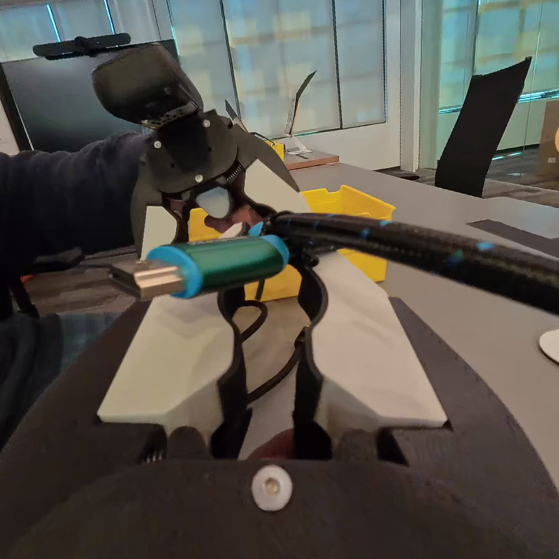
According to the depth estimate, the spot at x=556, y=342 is 0.302 m from the camera.
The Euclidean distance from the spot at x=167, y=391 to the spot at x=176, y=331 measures 0.017 m.
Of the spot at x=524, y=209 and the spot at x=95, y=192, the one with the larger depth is the spot at x=524, y=209.
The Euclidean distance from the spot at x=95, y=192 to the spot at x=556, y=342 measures 0.472 m.
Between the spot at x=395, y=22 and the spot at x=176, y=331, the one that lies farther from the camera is the spot at x=395, y=22.
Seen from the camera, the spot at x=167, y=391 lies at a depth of 0.068 m.
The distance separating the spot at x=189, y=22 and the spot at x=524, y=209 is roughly 5.219 m.
